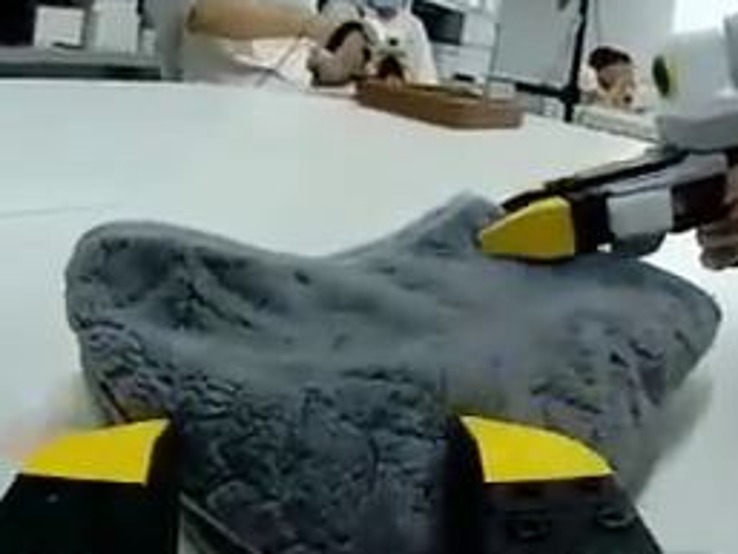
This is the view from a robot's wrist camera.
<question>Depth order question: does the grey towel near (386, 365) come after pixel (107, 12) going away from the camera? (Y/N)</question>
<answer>N.</answer>
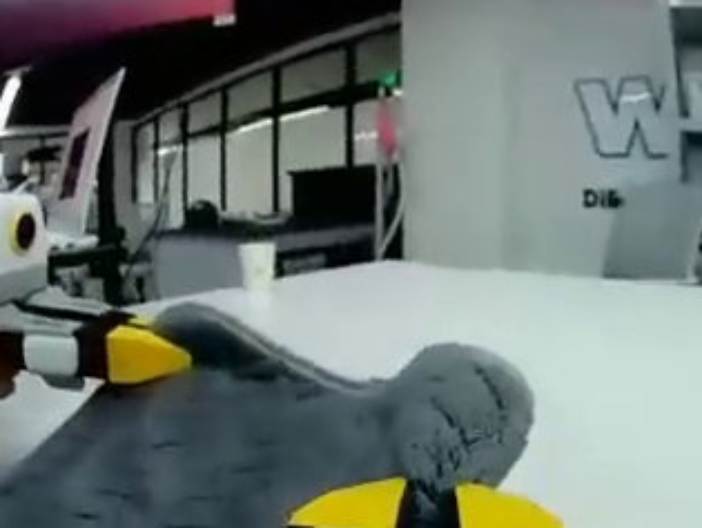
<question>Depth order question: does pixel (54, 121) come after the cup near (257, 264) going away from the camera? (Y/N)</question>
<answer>Y.</answer>
